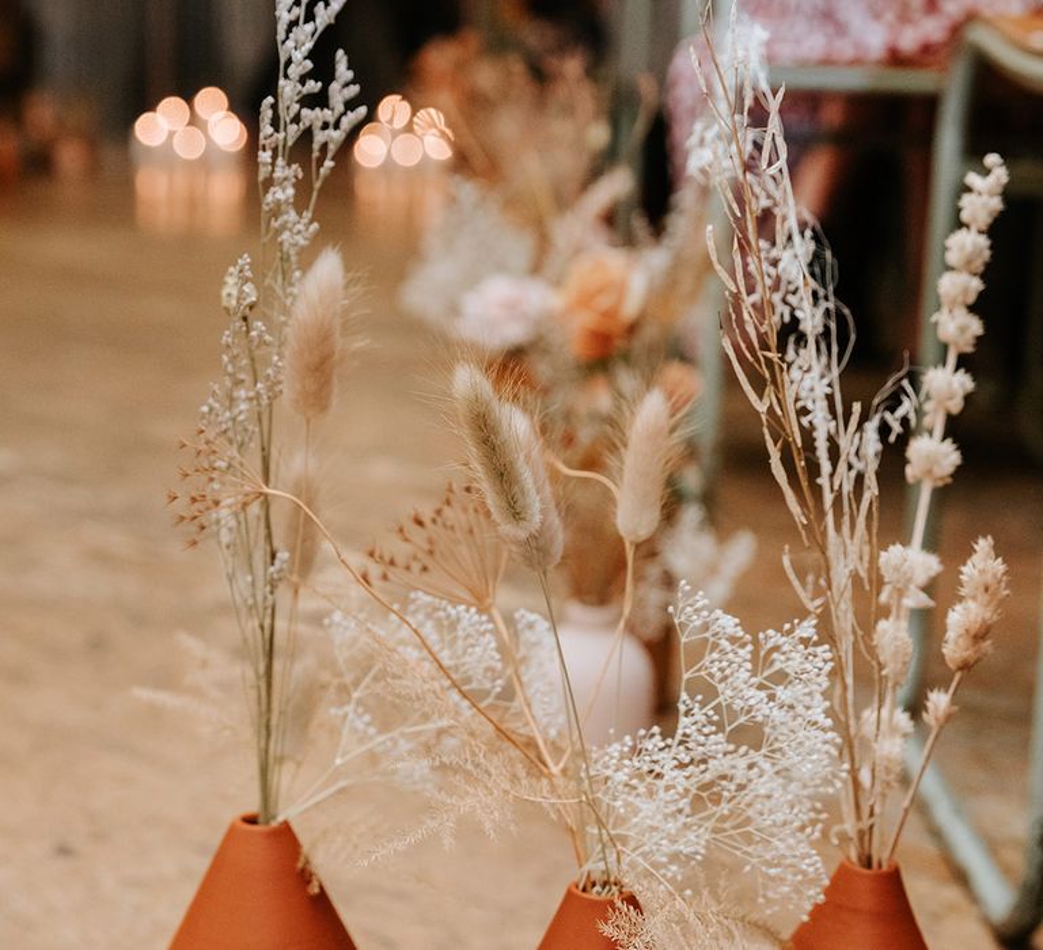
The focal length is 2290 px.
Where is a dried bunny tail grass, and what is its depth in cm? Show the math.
Pixel: (497, 455)
Opposite edges: (463, 363), (527, 542)
Apparent size = √((527 − 463)² + (542 − 363)²) = 190 px
Physical size ≈ 5.3 cm
Depth = focal length × physical size ÷ apparent size = 2290 × 5.3 ÷ 190 = 63.9 cm
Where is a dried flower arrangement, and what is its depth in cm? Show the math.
Pixel: (845, 436)
Opposite edges: (757, 29), (892, 857)
Apparent size = √((892 − 757)² + (857 − 29)²) = 839 px
Physical size ≈ 25.1 cm
Depth = focal length × physical size ÷ apparent size = 2290 × 25.1 ÷ 839 = 68.5 cm
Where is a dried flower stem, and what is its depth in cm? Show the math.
Pixel: (410, 629)
Opposite edges: (266, 487), (543, 775)
Apparent size = √((543 − 266)² + (775 − 487)²) = 400 px
Physical size ≈ 11.7 cm
Depth = focal length × physical size ÷ apparent size = 2290 × 11.7 ÷ 400 = 67.0 cm
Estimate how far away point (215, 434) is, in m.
0.678
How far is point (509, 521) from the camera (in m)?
0.646
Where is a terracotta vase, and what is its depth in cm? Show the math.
Pixel: (260, 897)
Opposite edges: (198, 888), (336, 911)
Apparent size = √((336 − 198)² + (911 − 888)²) = 140 px
Physical size ≈ 4.2 cm
Depth = focal length × physical size ÷ apparent size = 2290 × 4.2 ÷ 140 = 68.7 cm
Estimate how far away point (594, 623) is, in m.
1.040
